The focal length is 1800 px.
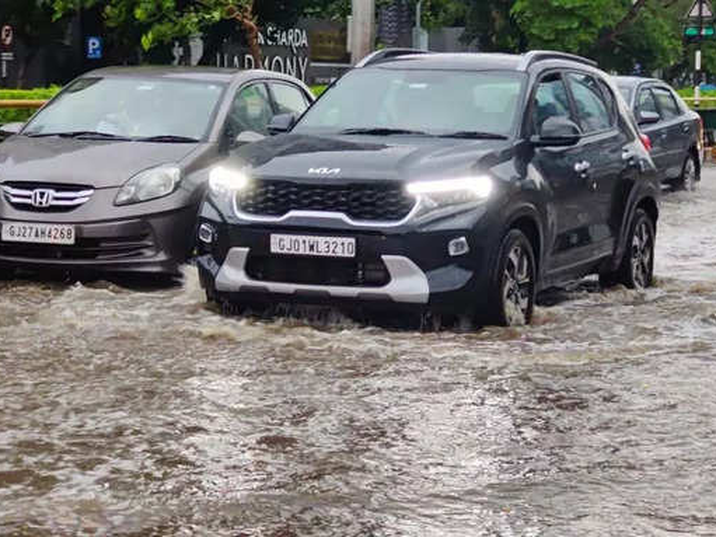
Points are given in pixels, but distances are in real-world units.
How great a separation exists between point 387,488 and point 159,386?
2296 millimetres

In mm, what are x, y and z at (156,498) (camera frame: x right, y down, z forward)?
(-675, 769, 6031)

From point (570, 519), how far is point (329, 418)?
1965 mm

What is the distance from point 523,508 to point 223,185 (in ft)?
15.8

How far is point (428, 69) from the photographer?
37.6ft

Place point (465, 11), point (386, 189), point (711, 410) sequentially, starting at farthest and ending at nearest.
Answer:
point (465, 11) → point (386, 189) → point (711, 410)

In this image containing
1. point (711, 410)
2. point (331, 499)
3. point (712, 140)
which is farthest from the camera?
point (712, 140)

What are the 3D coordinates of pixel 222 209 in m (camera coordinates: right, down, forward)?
(-0.78, -0.34, 10.29)

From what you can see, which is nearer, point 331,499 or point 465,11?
point 331,499

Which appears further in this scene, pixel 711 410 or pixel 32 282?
pixel 32 282

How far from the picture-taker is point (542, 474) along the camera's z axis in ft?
21.3

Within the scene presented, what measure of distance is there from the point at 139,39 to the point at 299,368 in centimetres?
3068

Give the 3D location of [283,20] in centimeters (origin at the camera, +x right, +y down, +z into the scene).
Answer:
(-170, -569, 4131)

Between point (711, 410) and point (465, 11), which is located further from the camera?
point (465, 11)

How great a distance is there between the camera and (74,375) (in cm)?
855

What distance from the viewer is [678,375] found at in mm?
8845

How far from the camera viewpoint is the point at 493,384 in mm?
8471

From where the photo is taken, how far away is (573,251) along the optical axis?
11360mm

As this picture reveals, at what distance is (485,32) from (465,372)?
182ft

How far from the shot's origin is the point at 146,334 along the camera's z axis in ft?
32.5

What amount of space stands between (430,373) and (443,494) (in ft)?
8.58

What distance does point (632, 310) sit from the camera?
11459 millimetres

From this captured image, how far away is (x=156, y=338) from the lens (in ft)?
32.0
